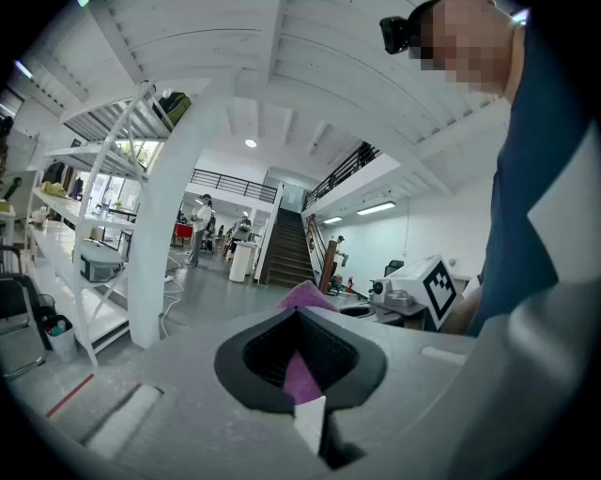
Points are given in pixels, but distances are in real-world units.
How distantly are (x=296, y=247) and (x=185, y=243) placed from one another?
385.6 cm

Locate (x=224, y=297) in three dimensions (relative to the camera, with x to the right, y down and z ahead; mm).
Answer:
(-1030, 837, 1757)

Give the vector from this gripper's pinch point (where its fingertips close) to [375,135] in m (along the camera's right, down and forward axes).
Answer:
(0.908, -1.290, 1.259)

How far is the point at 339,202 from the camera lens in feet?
12.298

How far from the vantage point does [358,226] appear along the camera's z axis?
4392 mm

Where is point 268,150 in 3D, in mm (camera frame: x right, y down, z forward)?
(-1504, -4269, 6196)

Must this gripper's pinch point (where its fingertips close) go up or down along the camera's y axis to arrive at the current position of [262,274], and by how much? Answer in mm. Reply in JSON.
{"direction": "down", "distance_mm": 716}

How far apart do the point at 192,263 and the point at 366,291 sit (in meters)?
4.257

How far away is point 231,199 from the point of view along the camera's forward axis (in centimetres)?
613.2

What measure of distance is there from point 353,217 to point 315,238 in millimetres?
1600

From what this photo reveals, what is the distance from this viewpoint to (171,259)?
2417 millimetres

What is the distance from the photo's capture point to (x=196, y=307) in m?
1.254

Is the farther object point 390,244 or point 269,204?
point 269,204

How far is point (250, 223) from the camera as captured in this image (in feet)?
13.315

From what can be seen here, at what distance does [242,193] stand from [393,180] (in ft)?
19.919

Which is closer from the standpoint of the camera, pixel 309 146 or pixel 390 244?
pixel 390 244

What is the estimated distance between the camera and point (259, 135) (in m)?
5.590

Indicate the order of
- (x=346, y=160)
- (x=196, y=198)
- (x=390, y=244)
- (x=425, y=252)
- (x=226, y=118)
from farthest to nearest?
1. (x=196, y=198)
2. (x=226, y=118)
3. (x=346, y=160)
4. (x=390, y=244)
5. (x=425, y=252)

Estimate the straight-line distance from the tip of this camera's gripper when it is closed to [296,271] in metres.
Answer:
3.515

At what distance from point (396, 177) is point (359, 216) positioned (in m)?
2.576

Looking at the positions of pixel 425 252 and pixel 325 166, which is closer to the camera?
pixel 425 252

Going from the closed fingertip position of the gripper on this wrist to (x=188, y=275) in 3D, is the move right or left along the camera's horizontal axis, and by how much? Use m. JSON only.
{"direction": "left", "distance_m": 1.903}

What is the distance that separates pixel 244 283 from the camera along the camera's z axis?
2593 mm

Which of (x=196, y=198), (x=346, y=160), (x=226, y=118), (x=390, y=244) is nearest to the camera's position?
(x=390, y=244)

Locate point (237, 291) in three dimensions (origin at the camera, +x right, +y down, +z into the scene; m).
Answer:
(-1.006, 0.872, 2.122)

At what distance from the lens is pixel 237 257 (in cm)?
254.2

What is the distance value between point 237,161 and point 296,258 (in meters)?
5.655
